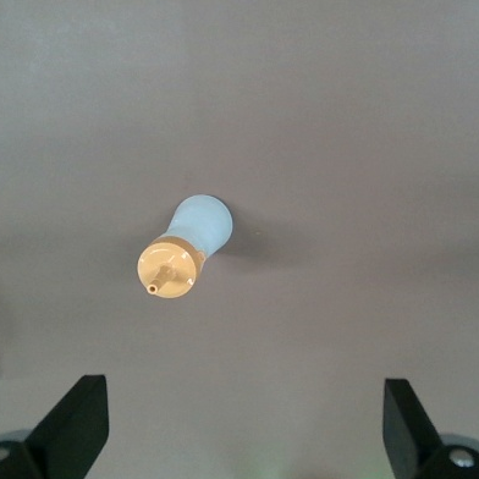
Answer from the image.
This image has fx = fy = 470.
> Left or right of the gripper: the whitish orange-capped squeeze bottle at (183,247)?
left
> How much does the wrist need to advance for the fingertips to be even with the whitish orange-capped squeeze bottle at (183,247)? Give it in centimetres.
25.3 centimetres
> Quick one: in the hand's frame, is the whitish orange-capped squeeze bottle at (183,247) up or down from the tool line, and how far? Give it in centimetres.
up 0.4 centimetres
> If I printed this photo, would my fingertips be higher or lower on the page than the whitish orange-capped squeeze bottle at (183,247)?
lower
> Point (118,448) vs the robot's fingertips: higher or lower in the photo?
lower
